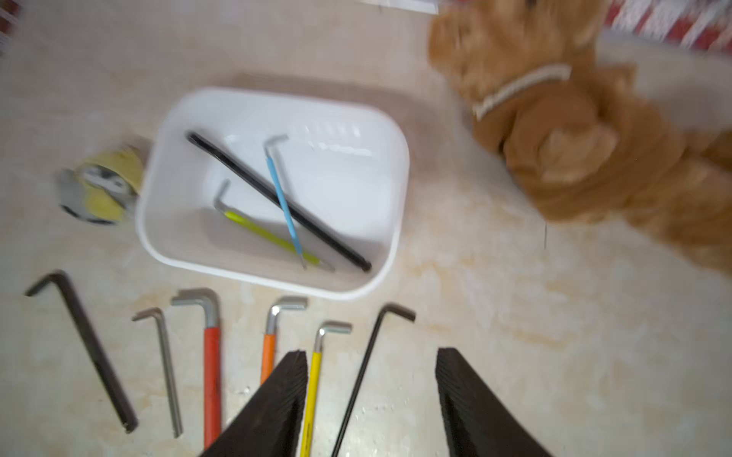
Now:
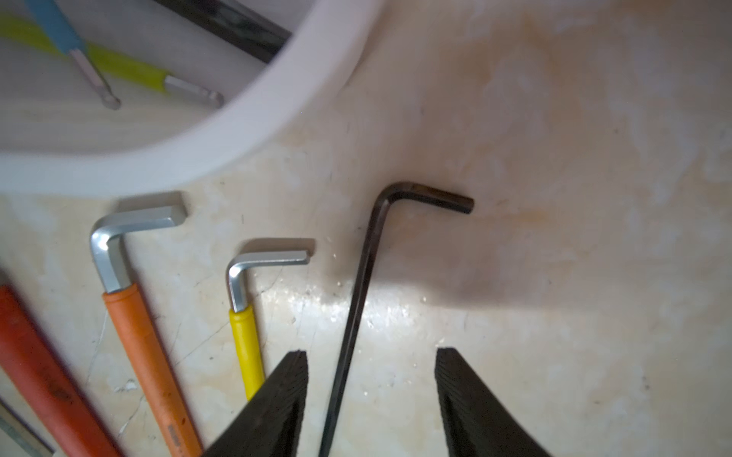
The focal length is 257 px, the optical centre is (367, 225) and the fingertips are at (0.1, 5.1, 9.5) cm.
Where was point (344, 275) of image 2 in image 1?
[363, 343]
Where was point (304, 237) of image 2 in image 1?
[349, 322]
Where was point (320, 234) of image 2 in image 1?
[356, 322]
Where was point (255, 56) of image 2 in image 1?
[354, 263]
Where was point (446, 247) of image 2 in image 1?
[405, 335]
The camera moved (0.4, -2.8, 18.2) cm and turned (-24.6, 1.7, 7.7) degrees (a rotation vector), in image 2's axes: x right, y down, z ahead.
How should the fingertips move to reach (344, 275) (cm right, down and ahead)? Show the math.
Same point in image 1: (363, 343)
Lens distortion: small, but non-square pixels can throw off triangulation
Depth ≈ 11.4 cm
Right of the camera = (x - centre x) * depth / focal length = (344 - 367) * 11.4 / 257 = -1.0 cm
Down from the camera = (y - centre y) * depth / focal length = (275 - 225) * 11.4 / 257 = 2.2 cm
From the fingertips = (right, down, depth) - fingertips = (-1.0, 2.2, 11.4) - (0.1, 5.1, 9.5) = (-1.1, -2.9, 1.9) cm
Between the fingers? no
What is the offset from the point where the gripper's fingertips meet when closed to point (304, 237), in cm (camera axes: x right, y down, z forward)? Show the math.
Same point in image 1: (349, 322)
Lens distortion: small
With the camera's turn undone = (349, 322) rotated by (24.6, -1.7, -7.7) degrees = (348, 210)
Shift in x = 348 - 304 = 44 px
Pixels from centre = 348 - 367 = -19 px
Depth = (focal length * move right - pixels from centre * move ahead) / shift = (257 * 0.4 - (-19) * 18.2) / 44 = (102.8 - (-345.8)) / 44 = 448.6 / 44 = 10.2 cm
Right of the camera = (x - centre x) * depth / focal length = (304 - 367) * 10.2 / 257 = -2.5 cm
Down from the camera = (y - centre y) * depth / focal length = (237 - 225) * 10.2 / 257 = 0.5 cm
From the fingertips = (right, down, depth) - fingertips = (-2.5, 0.5, 10.2) - (0.1, 5.1, 9.5) = (-2.6, -4.6, 0.7) cm
Between the fingers? no
